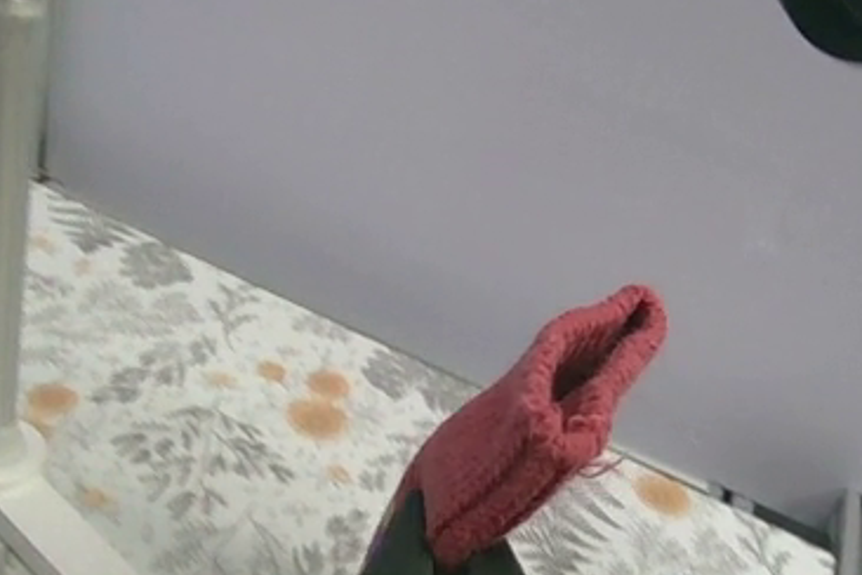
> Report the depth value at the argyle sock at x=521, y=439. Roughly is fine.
~11 cm
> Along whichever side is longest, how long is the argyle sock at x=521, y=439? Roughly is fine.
~4 cm
